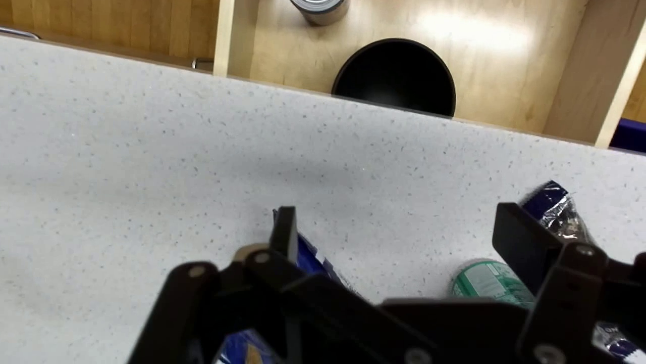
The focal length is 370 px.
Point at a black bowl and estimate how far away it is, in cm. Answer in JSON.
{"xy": [393, 75], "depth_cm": 37.2}
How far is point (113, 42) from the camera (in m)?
1.081
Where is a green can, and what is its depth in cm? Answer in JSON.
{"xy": [485, 278], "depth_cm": 28.9}
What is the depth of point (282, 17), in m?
0.396
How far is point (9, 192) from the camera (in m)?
0.298
